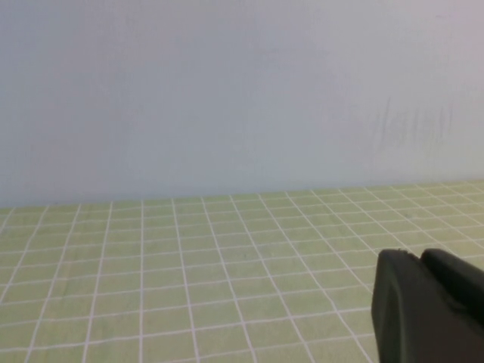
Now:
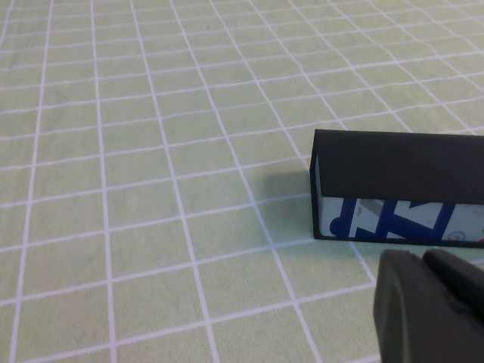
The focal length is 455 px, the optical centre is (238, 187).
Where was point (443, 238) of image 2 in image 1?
out of view
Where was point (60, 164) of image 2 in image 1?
out of view
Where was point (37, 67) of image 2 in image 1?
[88, 297]
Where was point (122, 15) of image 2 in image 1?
[169, 242]
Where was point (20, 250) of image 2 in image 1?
out of view
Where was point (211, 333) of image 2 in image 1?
out of view
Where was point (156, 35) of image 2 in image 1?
[198, 264]
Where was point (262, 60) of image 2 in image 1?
[295, 293]
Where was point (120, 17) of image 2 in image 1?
[167, 245]
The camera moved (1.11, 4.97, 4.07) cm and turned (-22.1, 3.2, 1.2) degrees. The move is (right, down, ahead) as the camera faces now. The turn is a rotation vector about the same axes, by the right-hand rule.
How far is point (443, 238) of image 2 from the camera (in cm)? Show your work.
Match in image 1: out of view, so can't triangulate
Estimated depth: about 28.4 cm
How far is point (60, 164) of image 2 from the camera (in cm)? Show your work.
Match in image 1: out of view, so can't triangulate
Estimated depth: about 36.4 cm
